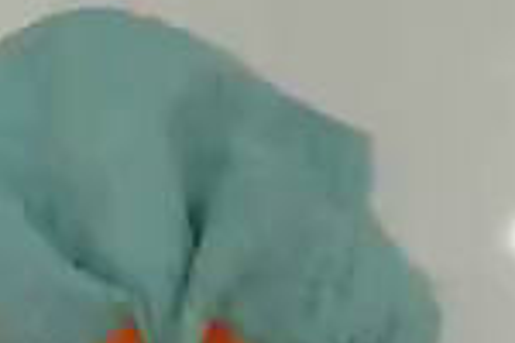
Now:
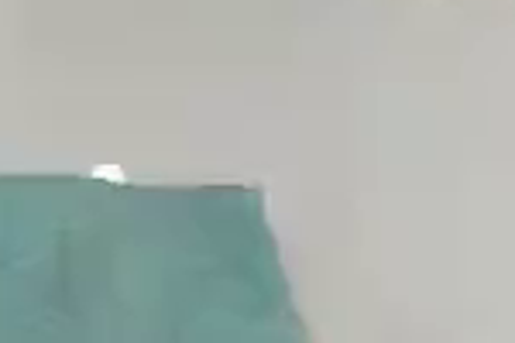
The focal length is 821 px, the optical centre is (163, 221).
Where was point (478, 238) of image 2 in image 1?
out of view
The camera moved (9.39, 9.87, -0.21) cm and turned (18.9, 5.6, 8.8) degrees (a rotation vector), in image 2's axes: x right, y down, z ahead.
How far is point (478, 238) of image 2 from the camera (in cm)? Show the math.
Same point in image 1: out of view, so can't triangulate
Depth by eye ~ 32.2 cm
